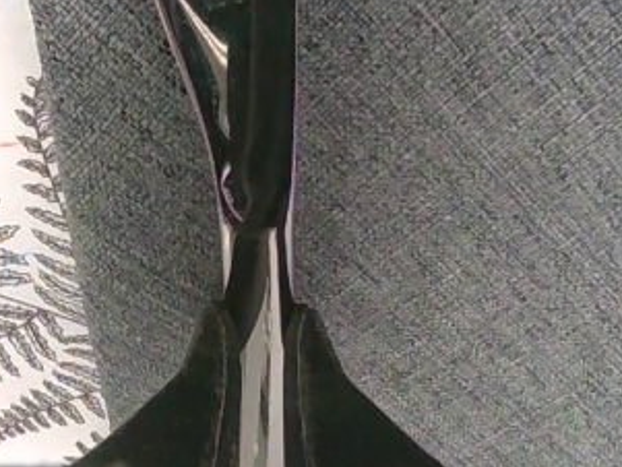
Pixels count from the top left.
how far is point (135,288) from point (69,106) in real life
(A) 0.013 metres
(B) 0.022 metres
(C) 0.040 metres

C

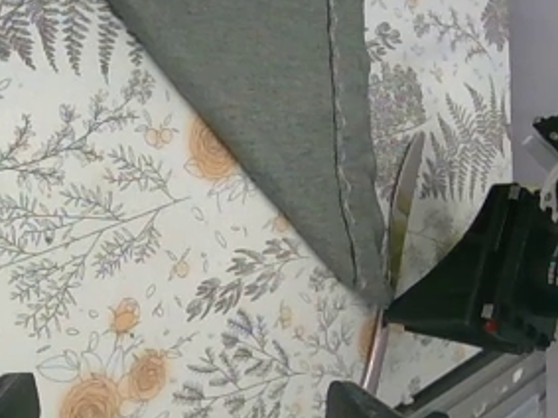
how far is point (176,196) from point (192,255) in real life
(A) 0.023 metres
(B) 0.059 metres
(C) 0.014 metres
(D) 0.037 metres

D

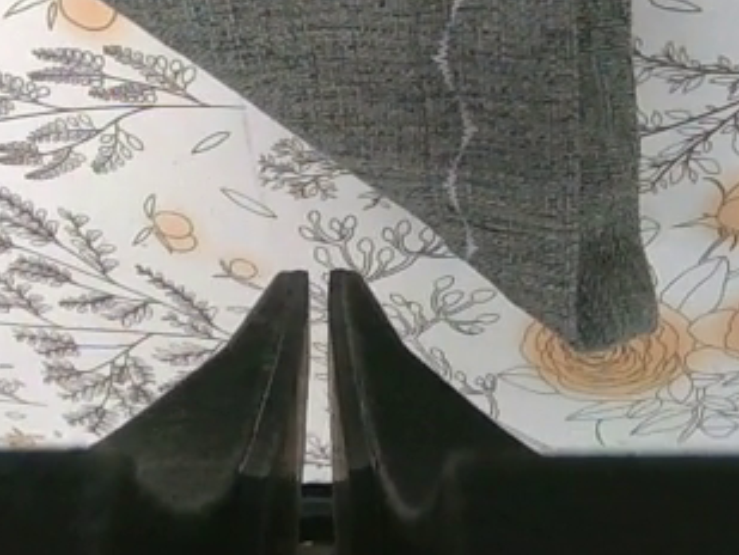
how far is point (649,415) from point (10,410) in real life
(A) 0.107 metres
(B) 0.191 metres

B

